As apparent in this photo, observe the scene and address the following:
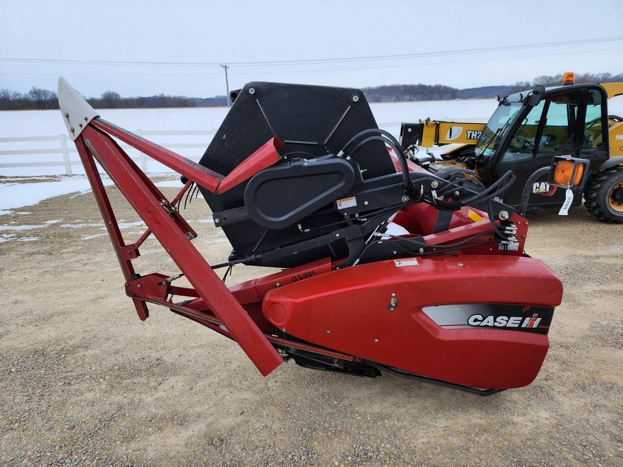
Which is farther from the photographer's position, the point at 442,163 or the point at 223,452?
the point at 442,163

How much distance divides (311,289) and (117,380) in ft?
5.41

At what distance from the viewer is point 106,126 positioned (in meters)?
2.06

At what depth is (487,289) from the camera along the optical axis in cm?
198

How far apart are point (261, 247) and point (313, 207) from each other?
1.51 feet

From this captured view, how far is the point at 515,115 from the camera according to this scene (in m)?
5.58

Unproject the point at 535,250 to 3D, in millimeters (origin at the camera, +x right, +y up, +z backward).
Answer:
(2881, -216, -4910)

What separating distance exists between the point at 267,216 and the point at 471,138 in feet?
19.4

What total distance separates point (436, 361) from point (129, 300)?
304cm

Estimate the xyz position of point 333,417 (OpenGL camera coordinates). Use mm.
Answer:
(133, -1105, -2287)

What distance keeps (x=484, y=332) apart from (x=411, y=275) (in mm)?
517

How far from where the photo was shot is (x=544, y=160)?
5621mm

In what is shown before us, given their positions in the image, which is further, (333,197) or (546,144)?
(546,144)

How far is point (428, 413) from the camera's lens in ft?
7.54

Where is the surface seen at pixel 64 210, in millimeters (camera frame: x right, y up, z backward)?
(-4941, 456, -7613)

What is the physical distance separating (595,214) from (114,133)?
678cm

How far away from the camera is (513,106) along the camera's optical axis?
229 inches

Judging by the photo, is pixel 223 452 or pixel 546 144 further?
pixel 546 144

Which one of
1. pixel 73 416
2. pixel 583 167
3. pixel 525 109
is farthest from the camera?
pixel 525 109

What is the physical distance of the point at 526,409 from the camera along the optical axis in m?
2.31

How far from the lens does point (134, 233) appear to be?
5965 mm

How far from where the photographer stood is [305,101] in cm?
207

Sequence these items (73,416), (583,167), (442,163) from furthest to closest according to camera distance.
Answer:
(442,163)
(73,416)
(583,167)
